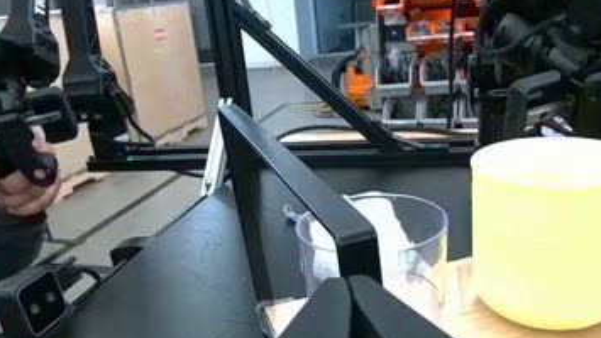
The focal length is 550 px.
camera-nearest of the spot at pixel (242, 259) and the spot at pixel (80, 205) = spot at pixel (242, 259)
the spot at pixel (549, 38) z-depth (m) = 0.444
line length the spot at pixel (374, 21) to the spot at pixel (427, 183) (m) = 1.743
